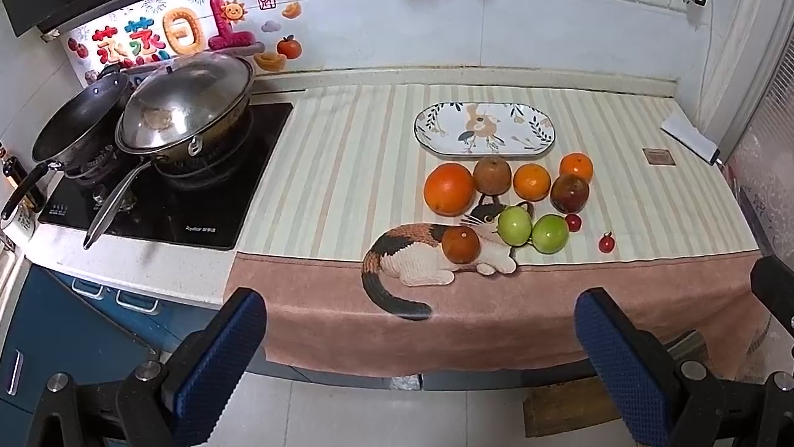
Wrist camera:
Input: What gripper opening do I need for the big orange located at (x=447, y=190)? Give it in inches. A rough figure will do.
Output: Approx. 3 in.
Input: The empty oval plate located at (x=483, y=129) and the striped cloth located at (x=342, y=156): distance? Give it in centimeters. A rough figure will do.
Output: Approx. 28 cm.
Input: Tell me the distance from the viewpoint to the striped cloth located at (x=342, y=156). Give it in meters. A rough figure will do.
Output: Approx. 0.71 m.
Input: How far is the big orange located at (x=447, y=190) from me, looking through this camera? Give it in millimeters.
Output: Approx. 574 mm.
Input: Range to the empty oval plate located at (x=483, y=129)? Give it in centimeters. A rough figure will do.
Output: Approx. 74 cm.
